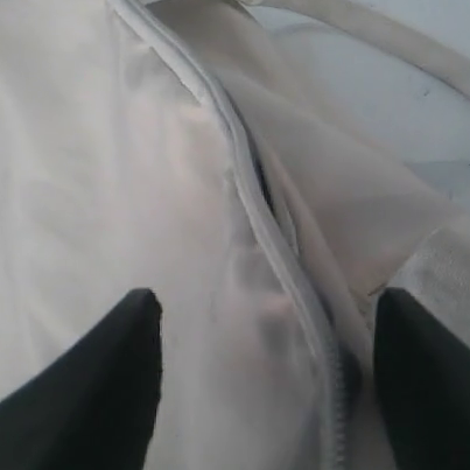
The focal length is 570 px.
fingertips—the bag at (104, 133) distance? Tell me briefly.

Measured from the fingertips, the bag at (104, 133) is 6.2 inches away.

